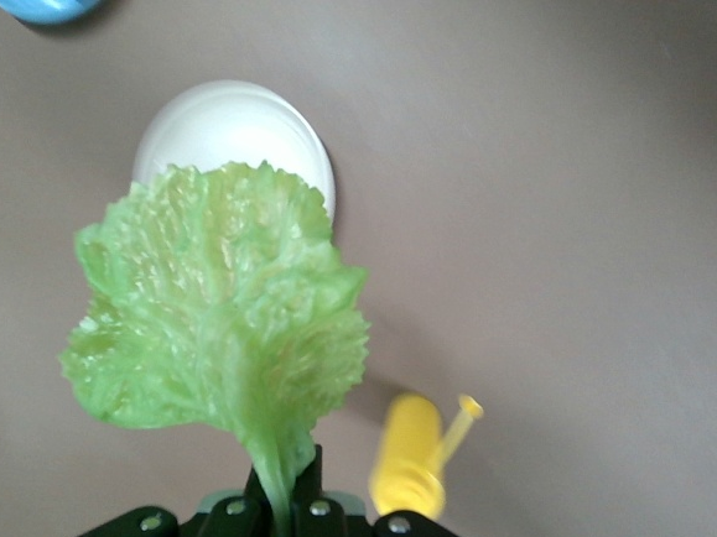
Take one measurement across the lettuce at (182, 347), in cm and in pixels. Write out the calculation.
True size: about 8.8 cm
Edge pixels: (87, 315), (342, 401)
Size in pixels = sqrt((342 - 87)^2 + (401 - 315)^2) = 269 px
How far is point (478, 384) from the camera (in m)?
0.440
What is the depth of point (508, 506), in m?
0.448
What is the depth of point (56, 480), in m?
0.584
